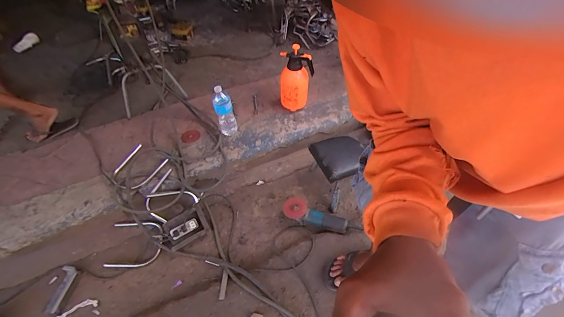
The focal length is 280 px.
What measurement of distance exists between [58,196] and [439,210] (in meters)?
1.342

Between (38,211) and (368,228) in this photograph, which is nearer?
(368,228)

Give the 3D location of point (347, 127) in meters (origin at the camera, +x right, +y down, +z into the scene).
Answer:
(0.333, -0.159, 1.414)

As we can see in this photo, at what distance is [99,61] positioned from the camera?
1.829 meters

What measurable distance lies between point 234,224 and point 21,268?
0.789 metres

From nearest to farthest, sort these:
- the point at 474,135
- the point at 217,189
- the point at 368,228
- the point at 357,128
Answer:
the point at 474,135, the point at 368,228, the point at 217,189, the point at 357,128

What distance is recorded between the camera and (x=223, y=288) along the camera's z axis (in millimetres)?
977

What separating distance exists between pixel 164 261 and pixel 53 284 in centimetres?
40.0

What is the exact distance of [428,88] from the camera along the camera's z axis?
8.82 inches

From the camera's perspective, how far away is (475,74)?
19.0cm

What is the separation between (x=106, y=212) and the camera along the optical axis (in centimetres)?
109.9

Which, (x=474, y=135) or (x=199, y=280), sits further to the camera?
(x=199, y=280)

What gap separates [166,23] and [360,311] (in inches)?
97.47

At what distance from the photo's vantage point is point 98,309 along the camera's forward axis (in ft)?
3.215

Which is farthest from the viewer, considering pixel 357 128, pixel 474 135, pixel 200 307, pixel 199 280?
pixel 357 128

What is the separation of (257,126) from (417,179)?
3.544 feet

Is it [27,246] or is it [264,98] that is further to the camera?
[264,98]

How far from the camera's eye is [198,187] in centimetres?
119.8

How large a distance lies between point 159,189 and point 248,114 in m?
0.537

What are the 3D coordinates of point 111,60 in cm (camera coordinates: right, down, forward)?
(-95.9, -55.3, 156.9)

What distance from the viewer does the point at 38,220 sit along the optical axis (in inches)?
41.22

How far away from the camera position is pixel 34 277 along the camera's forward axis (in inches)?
41.04

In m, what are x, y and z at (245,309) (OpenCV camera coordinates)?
(-0.119, 0.499, 0.918)
